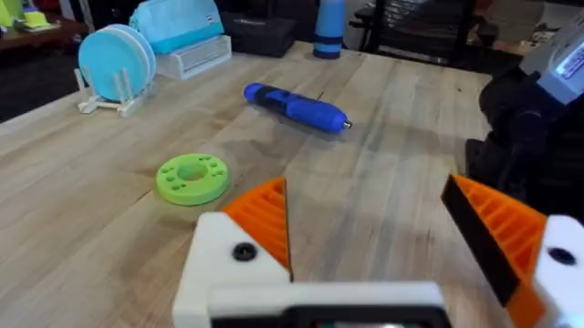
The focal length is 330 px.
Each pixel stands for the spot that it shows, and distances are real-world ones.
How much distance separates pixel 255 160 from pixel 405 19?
1.598m

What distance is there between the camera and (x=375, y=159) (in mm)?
512

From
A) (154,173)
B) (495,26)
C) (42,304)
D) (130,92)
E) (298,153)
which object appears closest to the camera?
(42,304)

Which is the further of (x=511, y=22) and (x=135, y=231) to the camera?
(x=511, y=22)

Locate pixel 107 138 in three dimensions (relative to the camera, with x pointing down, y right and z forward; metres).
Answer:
(-0.045, -0.283, 0.516)

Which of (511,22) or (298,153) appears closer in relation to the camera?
(298,153)

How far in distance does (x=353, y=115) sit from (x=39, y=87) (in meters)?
2.709

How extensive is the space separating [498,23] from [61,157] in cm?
205.1

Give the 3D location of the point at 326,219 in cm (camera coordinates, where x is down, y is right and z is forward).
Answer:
(6.3, 4.4, 40.2)

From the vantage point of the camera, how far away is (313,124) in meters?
0.550

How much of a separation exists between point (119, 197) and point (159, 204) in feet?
0.175

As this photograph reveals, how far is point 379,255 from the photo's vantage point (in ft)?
1.187

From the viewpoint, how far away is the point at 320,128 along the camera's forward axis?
0.547m

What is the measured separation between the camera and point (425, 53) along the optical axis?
1.710 m

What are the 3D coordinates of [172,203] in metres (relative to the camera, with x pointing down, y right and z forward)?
(0.045, -0.144, 0.407)

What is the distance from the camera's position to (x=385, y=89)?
73.3cm

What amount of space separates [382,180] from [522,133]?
0.564 ft

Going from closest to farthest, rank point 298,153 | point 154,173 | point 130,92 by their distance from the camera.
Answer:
point 154,173 → point 298,153 → point 130,92

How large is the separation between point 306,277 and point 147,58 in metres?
0.463

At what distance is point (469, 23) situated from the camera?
61.93 inches

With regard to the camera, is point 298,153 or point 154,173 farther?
point 298,153

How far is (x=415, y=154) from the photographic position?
0.531m

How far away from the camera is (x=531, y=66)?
372 mm
